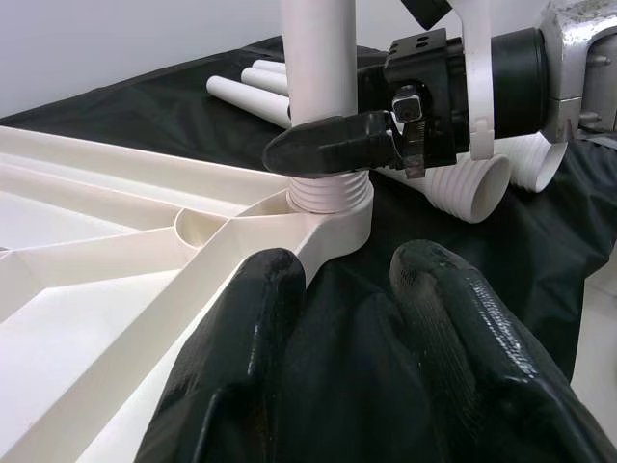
Operator: Is the point at (25, 207) farther from the camera than the point at (556, 310)? (Y/N)
Robot: Y
Operator: So how far away from us is the point at (95, 201) in this picture? No need to be exact.
Robot: 282 mm
Operator: what is distance between the point at (175, 232) and the point at (25, 207)
No need to be exact.
Robot: 184 mm
Operator: Give the depth of the point at (173, 244) relative to the camera. No need to be exact.
Robot: 219 mm
Operator: Tell me the distance from the viewpoint to the point at (175, 232). No need to be exact.
Robot: 217 mm
